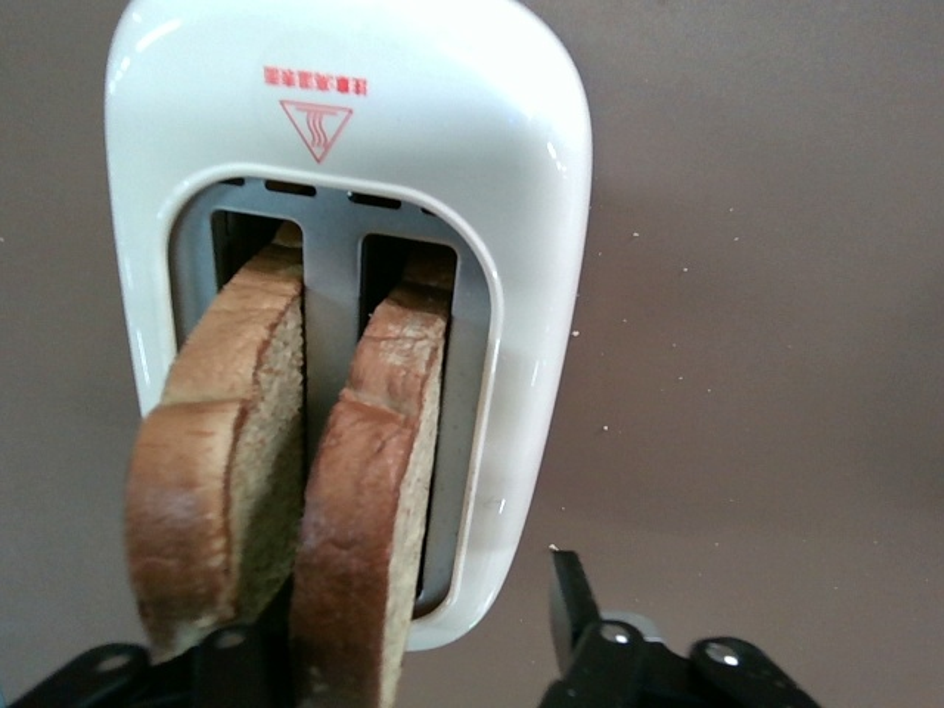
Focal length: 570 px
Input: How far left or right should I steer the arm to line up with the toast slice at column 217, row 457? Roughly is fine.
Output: Probably 4 cm to the left.
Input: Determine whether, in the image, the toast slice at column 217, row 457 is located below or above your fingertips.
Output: The toast slice at column 217, row 457 appears above the fingertips in the image.
